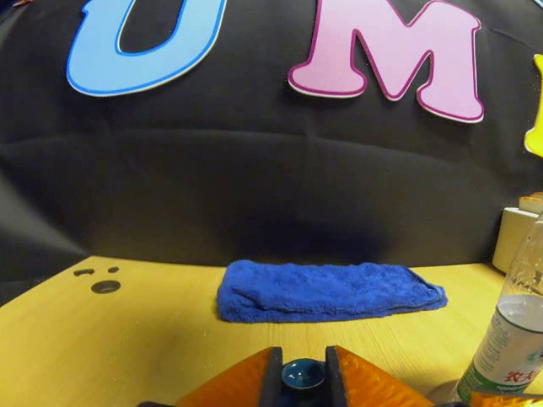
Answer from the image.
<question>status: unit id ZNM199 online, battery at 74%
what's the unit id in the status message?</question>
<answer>the unit id is ZNM199.</answer>
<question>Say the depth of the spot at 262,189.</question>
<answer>Maybe 423 millimeters.</answer>
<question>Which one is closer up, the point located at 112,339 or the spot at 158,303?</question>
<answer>It's the point located at 112,339.</answer>
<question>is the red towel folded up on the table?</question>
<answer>there's a folded towel on the table, but it's blue, not red.</answer>
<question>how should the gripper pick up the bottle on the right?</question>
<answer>gently around its sides, keeping it upright</answer>
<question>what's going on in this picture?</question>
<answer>a gripper with orange fingers faces a yellow tabletop with a folded blue cloth and a clear bottle, in front of a black backdrop with big colorful letters.</answer>
